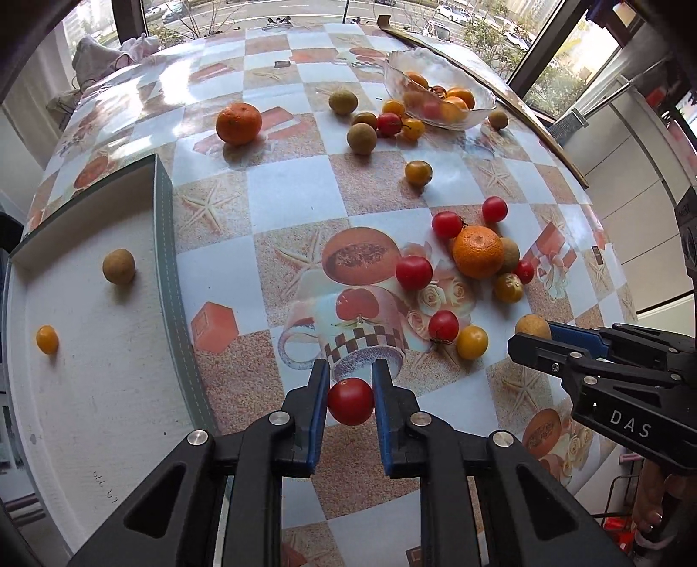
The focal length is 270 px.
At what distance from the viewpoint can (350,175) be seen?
19.3 cm

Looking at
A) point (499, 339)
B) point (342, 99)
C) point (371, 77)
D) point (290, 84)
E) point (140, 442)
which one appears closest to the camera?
point (140, 442)

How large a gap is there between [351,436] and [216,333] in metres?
0.10

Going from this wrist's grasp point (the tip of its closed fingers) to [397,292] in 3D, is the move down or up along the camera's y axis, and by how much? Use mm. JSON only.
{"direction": "up", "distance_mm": 38}

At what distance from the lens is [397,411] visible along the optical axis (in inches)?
3.18

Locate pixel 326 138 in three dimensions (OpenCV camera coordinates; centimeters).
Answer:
(-2.1, -13.6, 20.1)

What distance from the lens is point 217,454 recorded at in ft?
0.20

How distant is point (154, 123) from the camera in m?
0.18

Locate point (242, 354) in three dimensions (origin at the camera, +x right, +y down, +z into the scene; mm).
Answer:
(-63, 33, 145)

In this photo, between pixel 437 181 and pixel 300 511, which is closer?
pixel 300 511

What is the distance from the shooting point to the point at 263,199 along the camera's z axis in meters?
0.17

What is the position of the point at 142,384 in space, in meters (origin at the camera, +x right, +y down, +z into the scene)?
(-0.129, 0.053, 0.123)

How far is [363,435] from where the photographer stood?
0.471ft

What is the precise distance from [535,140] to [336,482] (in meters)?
0.47

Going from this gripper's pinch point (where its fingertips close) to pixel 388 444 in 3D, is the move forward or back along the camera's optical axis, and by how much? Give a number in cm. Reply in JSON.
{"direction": "back", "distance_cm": 6.1}

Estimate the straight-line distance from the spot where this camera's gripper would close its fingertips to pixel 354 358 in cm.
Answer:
2.6

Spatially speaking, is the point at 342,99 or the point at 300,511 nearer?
the point at 300,511

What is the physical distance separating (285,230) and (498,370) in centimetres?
17.9

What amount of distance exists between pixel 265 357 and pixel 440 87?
12.99 inches

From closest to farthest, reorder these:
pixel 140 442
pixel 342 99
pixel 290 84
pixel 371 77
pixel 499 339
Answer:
pixel 140 442, pixel 499 339, pixel 342 99, pixel 290 84, pixel 371 77

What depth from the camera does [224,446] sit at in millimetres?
66

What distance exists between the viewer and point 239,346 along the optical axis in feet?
0.48

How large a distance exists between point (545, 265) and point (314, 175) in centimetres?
22.1

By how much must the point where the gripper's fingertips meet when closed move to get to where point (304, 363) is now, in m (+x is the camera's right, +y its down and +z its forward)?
(-0.027, 0.003, 0.020)

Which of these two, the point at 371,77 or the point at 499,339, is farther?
the point at 371,77

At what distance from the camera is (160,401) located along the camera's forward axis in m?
0.12

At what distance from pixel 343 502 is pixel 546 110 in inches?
86.60
